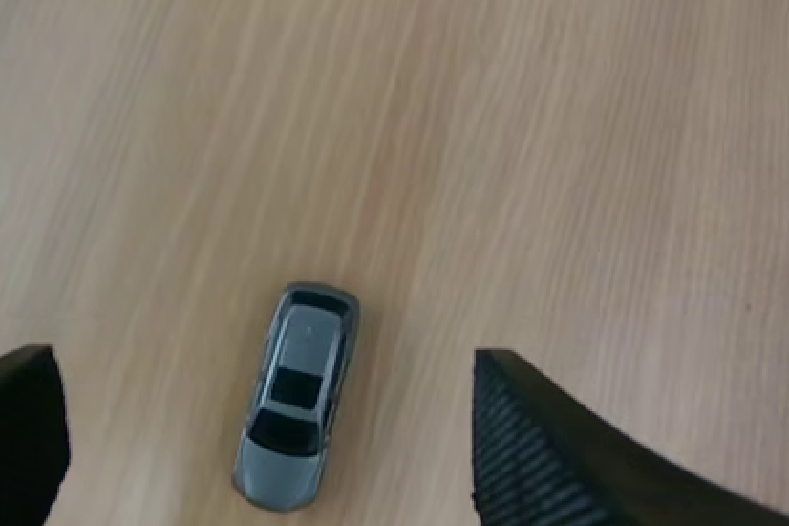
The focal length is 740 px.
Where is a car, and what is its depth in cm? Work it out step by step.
Pixel: (312, 337)
Endpoints: (268, 509), (324, 285)
Span in pixels = √((324 − 268)² + (509 − 285)²) = 231 px
Physical span ≈ 6.8 cm
Distance from the camera = focal length × physical span / span in pixels = 740 × 6.8 / 231 = 21.8 cm
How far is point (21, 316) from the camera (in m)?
0.23
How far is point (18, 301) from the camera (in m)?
0.23
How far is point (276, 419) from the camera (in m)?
0.22
